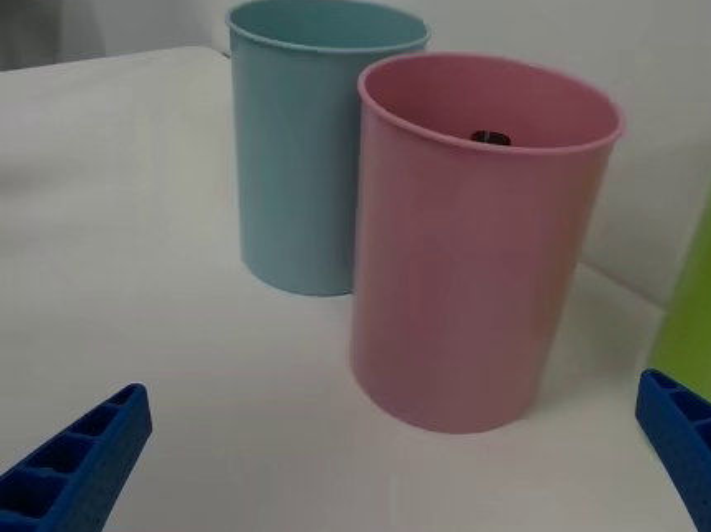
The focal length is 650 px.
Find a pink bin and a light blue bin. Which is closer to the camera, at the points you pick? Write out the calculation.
Pink bin: at (462, 280), depth ≈ 38.2 cm
Light blue bin: at (296, 99), depth ≈ 47.1 cm
Compare the depths: 38.2 < 47.1
Closer to the camera: pink bin
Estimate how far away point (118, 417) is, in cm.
12.8
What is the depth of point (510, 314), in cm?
39.6
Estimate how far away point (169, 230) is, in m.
0.63
